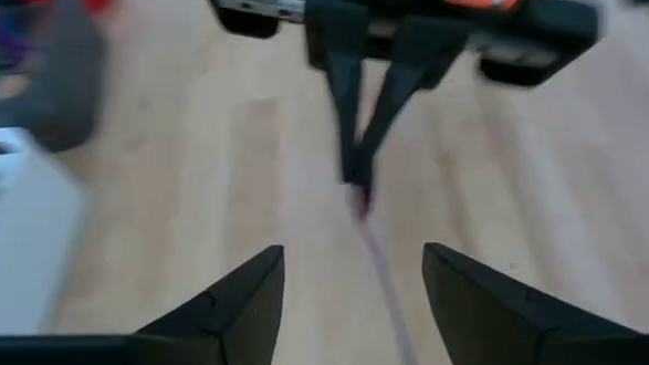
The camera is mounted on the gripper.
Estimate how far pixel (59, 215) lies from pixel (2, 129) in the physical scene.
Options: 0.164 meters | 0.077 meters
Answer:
0.077 meters
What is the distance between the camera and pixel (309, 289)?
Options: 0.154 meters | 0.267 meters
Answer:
0.267 meters
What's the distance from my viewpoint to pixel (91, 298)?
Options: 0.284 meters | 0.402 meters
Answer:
0.284 meters
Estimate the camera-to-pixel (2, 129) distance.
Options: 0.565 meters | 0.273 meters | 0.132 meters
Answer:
0.273 meters
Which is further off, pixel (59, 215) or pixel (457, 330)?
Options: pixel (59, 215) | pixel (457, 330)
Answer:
pixel (59, 215)
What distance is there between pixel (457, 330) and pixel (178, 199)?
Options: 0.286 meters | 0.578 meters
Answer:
0.286 meters
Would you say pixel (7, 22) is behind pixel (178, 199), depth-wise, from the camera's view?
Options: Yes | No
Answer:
Yes
